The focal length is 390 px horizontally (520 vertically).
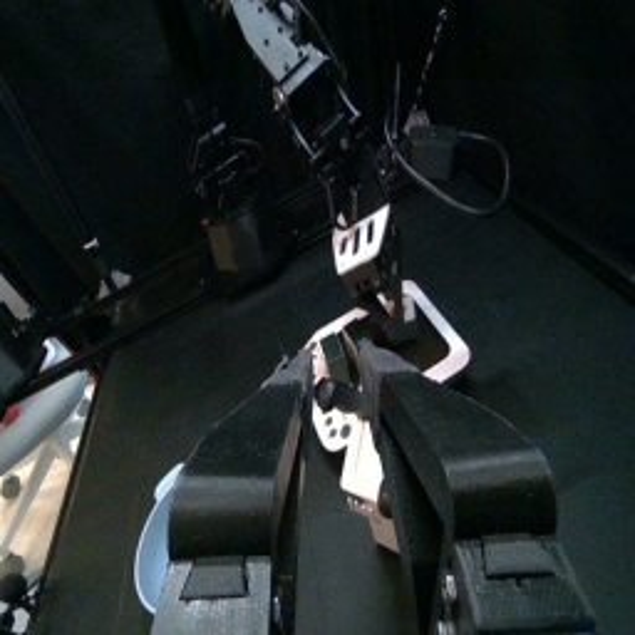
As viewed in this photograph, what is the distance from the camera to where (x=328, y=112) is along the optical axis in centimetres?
37.2

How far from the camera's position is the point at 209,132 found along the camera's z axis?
634mm

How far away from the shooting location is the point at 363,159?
1.250 feet
